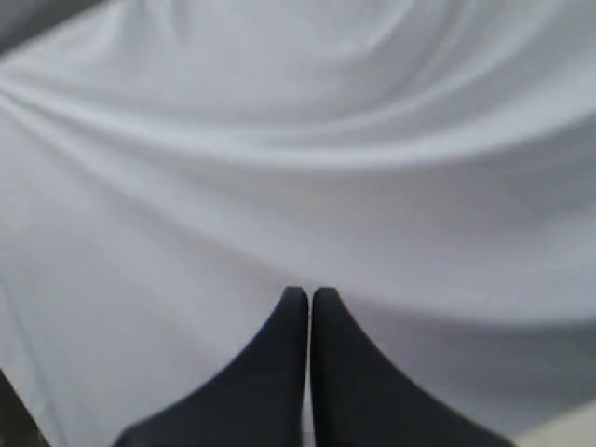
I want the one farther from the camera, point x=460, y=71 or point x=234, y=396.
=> point x=460, y=71
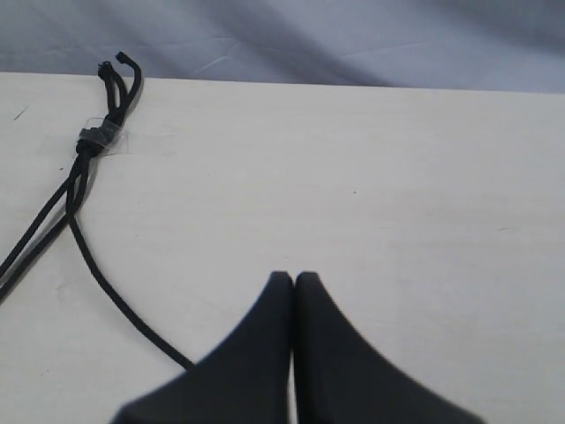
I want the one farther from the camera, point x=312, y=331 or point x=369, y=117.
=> point x=369, y=117
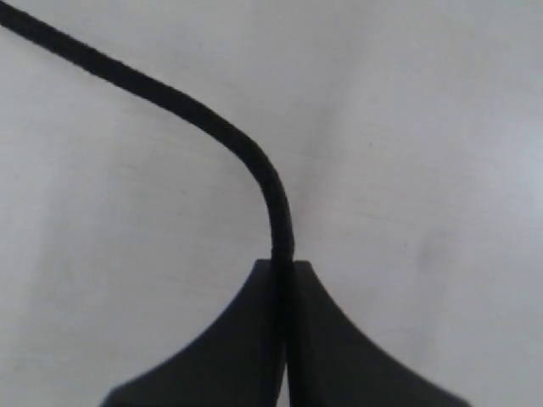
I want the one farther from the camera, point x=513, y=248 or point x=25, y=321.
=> point x=513, y=248
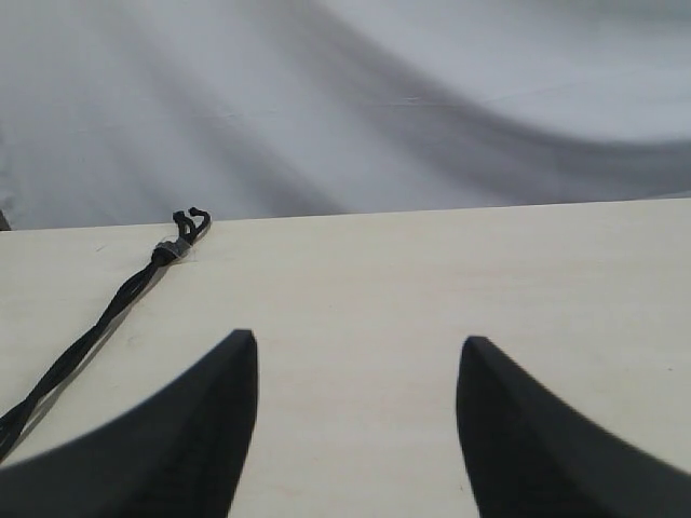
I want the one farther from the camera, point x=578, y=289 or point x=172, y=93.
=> point x=172, y=93
